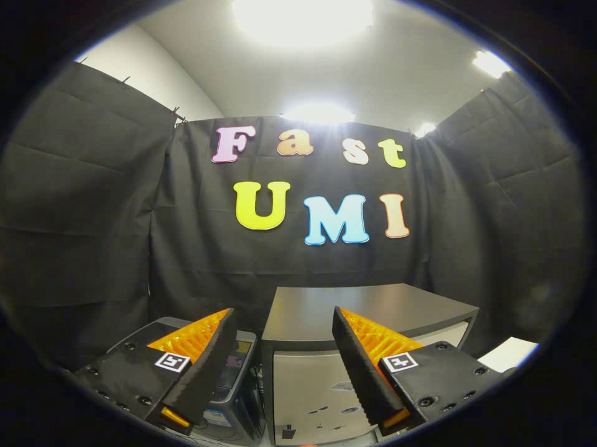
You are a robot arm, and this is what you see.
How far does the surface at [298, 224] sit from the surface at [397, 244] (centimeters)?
59.4 centimeters.
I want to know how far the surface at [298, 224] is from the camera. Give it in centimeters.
112.3 centimeters.
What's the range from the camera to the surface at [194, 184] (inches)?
42.0 inches.
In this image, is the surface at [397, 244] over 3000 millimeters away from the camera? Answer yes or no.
No.
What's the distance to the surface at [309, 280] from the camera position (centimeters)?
104.2 centimeters.
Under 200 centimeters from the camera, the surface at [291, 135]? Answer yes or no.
Yes.
